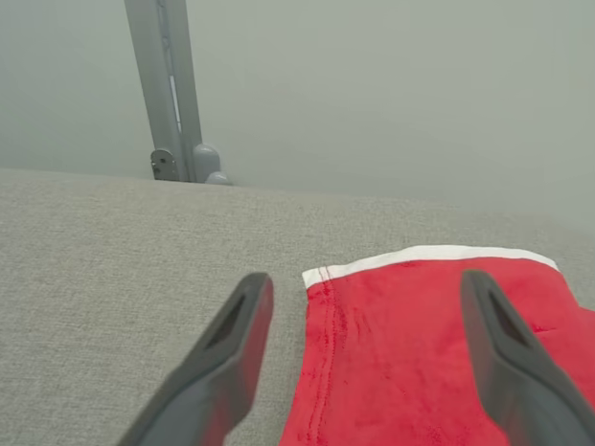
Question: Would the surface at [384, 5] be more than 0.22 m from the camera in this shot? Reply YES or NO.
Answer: YES

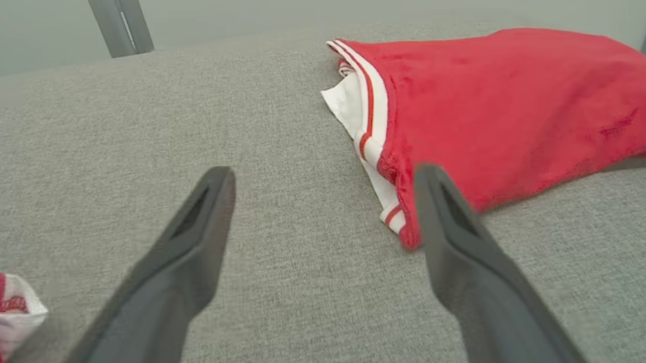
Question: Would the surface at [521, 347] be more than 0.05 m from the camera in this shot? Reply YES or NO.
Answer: YES

